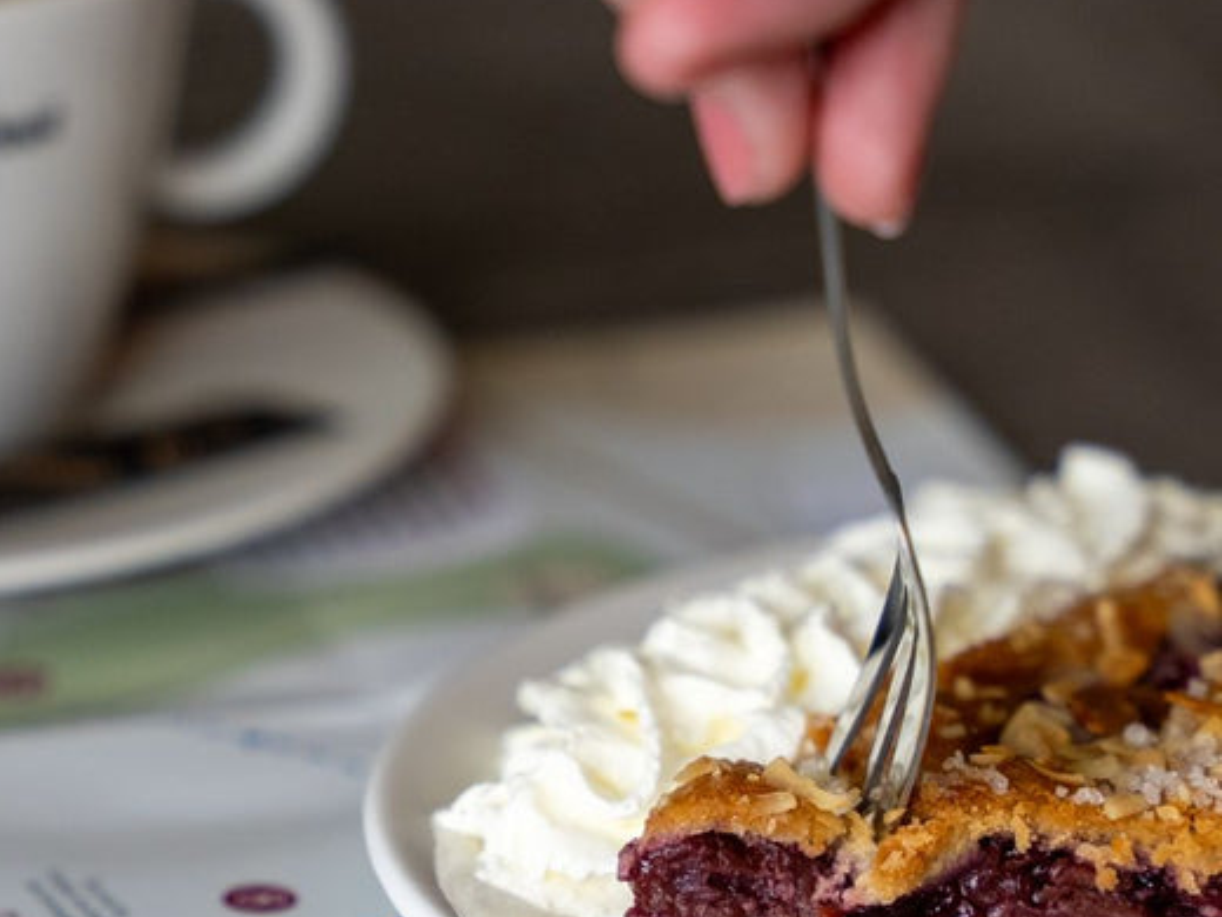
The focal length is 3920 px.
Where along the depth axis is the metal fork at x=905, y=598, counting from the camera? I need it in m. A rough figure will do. Close to 0.45 metres.
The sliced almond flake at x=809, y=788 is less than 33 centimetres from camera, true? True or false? false
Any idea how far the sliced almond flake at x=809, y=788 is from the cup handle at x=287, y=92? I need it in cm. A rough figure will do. Straight line: 25 centimetres.
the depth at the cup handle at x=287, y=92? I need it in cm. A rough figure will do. Somewhere near 66 centimetres.
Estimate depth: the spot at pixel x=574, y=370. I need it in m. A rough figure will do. 0.66 metres.
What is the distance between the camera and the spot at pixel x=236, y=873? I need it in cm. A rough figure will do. Its depth is about 48 centimetres.
